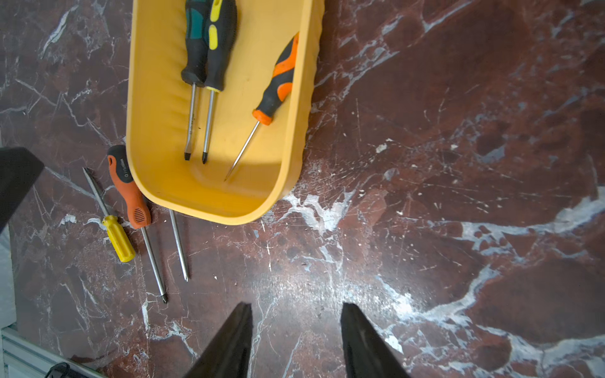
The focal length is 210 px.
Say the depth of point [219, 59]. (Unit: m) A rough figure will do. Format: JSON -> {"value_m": 0.21}
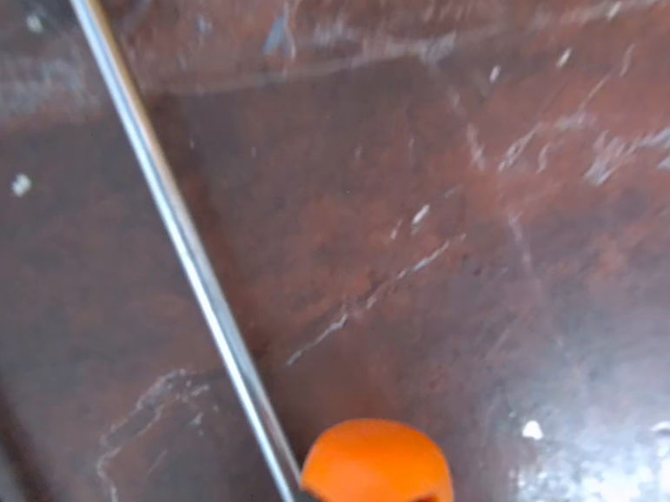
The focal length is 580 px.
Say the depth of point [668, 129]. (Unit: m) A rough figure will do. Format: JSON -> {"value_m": 0.10}
